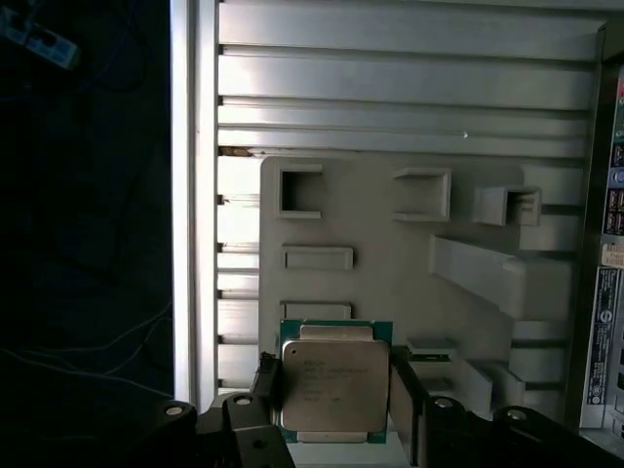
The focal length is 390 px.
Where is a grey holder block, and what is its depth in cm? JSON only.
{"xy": [499, 205], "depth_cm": 28.2}
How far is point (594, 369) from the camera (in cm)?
32.3
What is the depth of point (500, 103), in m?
0.314
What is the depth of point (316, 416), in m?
0.154
